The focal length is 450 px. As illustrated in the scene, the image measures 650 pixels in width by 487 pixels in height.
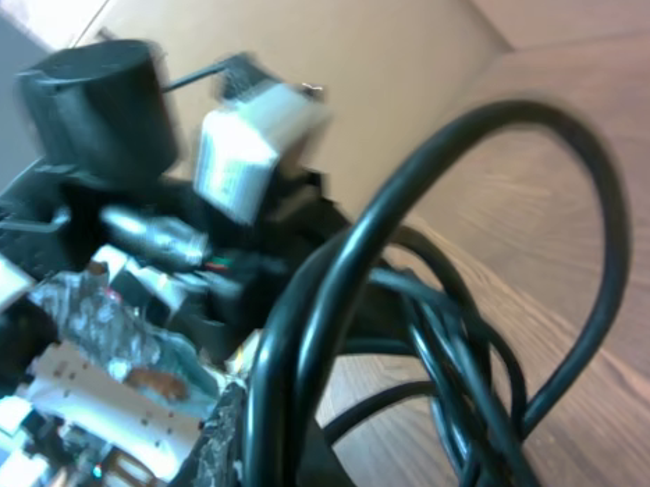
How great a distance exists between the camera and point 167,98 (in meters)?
0.22

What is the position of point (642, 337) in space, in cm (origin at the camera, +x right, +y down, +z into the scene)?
(25.6, 7.6, 39.5)

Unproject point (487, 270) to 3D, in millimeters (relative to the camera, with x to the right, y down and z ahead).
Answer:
(199, 33, 583)

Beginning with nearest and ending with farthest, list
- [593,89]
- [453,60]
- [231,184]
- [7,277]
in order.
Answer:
[231,184] < [7,277] < [593,89] < [453,60]

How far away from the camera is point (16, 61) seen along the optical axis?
3.25 m

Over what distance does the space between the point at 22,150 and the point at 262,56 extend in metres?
3.46

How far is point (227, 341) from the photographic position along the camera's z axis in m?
0.20

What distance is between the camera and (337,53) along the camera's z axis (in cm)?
95.0

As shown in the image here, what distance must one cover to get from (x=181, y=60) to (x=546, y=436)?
875 millimetres

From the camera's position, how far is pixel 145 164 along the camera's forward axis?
217mm

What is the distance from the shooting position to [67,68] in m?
0.20

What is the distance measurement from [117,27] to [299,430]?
3.279 ft

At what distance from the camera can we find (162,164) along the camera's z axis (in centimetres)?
22.3

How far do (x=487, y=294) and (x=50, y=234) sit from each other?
0.47m

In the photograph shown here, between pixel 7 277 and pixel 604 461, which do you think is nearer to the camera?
pixel 7 277

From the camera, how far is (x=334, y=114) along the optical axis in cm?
98.6

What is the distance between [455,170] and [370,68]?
1.047ft

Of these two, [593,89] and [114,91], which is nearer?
[114,91]

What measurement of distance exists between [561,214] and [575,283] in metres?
0.11

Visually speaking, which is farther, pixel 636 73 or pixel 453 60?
pixel 453 60

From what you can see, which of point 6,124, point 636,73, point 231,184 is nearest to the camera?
point 231,184

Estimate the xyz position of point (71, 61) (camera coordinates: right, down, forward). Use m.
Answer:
(-0.123, -0.088, 0.206)

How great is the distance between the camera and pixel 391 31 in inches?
37.66
